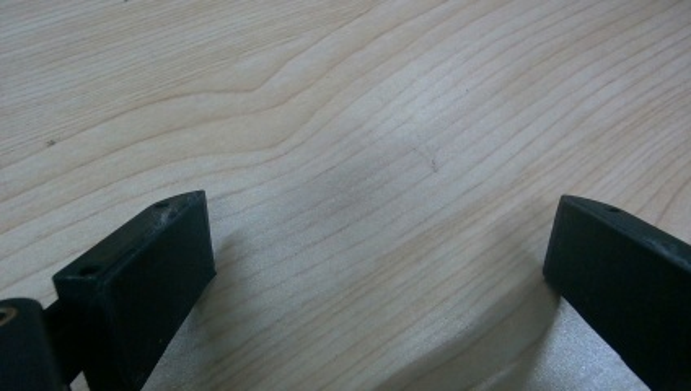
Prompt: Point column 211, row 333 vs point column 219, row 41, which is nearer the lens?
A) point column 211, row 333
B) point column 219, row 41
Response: A

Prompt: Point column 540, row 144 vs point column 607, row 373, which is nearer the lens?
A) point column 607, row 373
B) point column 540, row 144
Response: A

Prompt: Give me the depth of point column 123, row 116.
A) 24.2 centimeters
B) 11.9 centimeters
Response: B

